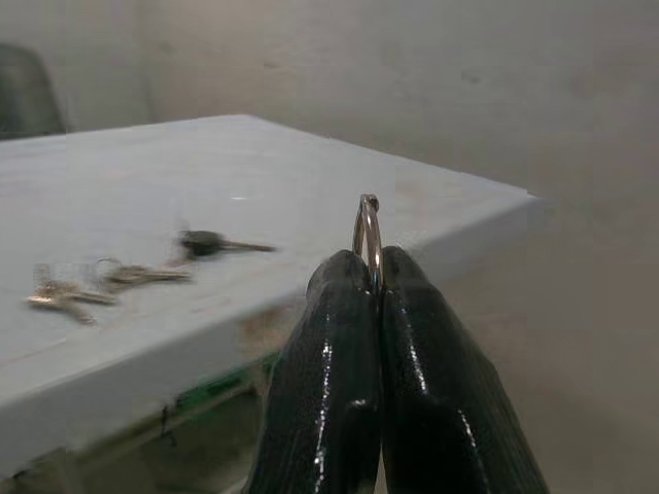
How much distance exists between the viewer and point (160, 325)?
0.776 ft

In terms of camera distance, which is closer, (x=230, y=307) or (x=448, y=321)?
(x=448, y=321)

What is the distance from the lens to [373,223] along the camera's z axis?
0.11 meters

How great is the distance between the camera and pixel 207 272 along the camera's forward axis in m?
0.29

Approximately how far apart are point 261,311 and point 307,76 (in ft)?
2.17

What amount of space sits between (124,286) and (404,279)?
24.3 centimetres

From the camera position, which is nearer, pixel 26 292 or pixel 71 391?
pixel 71 391

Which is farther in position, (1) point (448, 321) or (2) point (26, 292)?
(2) point (26, 292)

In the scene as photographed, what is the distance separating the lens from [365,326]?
6.8 centimetres

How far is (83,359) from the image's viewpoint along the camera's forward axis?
212 millimetres

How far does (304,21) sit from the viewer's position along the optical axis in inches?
31.15

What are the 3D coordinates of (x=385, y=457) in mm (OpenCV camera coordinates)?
(9, 33, 64)

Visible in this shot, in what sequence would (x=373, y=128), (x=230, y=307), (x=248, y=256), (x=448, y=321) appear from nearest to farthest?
(x=448, y=321) < (x=230, y=307) < (x=248, y=256) < (x=373, y=128)

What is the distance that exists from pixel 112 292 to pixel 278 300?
0.11 m

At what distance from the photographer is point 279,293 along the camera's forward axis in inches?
10.51

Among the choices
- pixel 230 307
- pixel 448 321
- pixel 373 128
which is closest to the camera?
pixel 448 321

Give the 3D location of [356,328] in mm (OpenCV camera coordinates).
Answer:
(5, 14, 66)

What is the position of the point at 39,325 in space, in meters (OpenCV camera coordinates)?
(-0.163, 0.047, 0.236)

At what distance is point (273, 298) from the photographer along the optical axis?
0.860 ft

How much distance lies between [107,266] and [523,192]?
0.40m

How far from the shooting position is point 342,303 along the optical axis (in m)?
0.07

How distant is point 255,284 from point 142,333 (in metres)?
0.07
